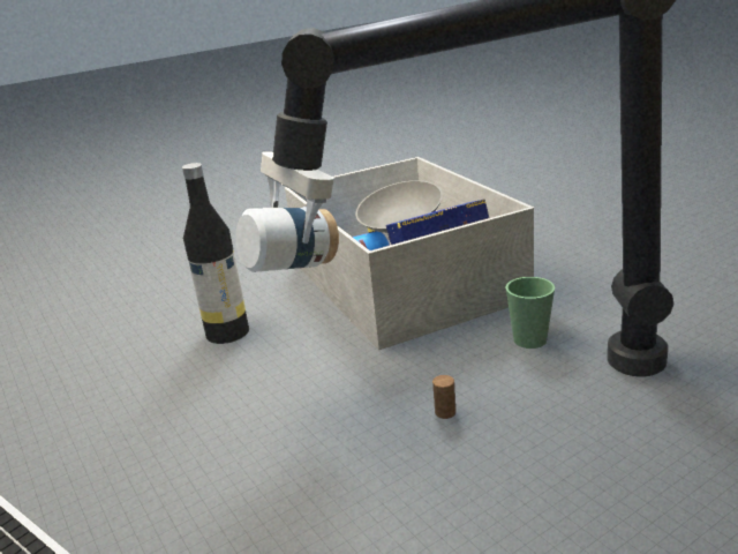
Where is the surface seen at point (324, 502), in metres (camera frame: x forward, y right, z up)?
(0.807, -0.052, -0.264)

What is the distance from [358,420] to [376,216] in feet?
1.50

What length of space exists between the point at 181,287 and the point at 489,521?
0.85 meters

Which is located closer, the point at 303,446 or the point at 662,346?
the point at 303,446

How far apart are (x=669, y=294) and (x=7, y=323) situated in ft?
3.84

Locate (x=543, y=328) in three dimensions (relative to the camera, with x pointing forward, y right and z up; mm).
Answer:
(1045, 265, -78)

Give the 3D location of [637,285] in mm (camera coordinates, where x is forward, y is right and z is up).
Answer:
(923, 359, -12)

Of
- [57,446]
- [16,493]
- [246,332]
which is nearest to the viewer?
[16,493]

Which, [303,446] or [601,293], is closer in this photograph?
[303,446]

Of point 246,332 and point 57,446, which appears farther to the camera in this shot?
point 246,332

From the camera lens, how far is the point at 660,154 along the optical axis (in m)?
0.85

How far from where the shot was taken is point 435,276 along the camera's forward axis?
1096mm

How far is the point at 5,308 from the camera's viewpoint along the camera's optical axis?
1388 millimetres

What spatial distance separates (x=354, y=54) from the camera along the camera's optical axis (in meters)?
0.81

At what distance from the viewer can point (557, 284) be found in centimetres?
124.3

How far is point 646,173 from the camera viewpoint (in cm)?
85.4

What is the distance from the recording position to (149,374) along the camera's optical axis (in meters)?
1.10

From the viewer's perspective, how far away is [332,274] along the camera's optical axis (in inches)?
48.12

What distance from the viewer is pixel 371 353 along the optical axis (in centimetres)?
109.4

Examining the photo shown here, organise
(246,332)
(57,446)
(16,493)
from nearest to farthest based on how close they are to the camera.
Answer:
(16,493), (57,446), (246,332)

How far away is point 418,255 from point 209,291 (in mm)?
348

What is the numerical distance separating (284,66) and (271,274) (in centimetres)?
66.1

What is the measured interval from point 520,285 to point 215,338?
0.52m
